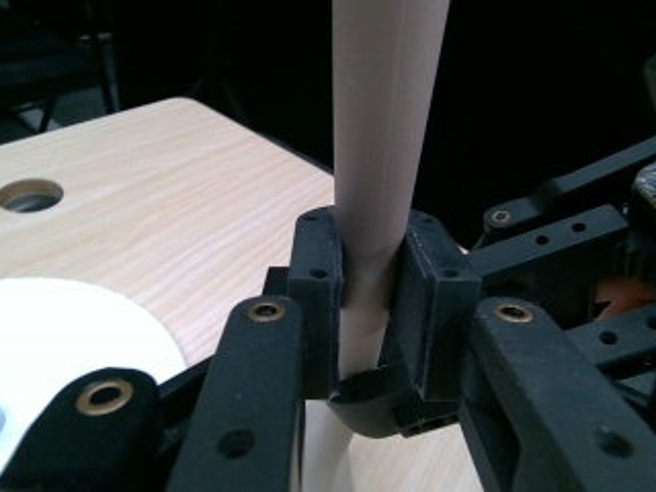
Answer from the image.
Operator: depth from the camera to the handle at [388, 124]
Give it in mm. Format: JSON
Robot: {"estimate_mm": 76}
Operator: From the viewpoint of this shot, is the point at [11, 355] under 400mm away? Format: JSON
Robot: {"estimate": true}
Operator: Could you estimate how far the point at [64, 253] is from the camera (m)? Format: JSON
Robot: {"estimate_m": 0.344}
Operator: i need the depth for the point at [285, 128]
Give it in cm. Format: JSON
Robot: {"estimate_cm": 151.4}
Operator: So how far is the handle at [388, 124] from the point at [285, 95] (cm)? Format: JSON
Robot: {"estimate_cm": 145.8}
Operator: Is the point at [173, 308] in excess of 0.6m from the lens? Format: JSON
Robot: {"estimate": false}
